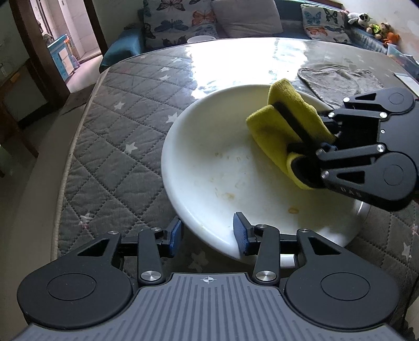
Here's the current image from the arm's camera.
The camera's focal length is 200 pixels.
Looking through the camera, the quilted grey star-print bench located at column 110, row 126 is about 29 centimetres away.
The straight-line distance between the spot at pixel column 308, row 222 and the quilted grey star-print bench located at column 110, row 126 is 31 centimetres.
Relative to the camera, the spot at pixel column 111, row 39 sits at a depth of 132 centimetres.
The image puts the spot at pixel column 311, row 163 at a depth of 17 centimetres.
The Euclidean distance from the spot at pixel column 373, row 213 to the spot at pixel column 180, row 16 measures 164 centimetres.
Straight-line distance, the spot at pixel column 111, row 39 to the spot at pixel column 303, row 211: 197 centimetres.
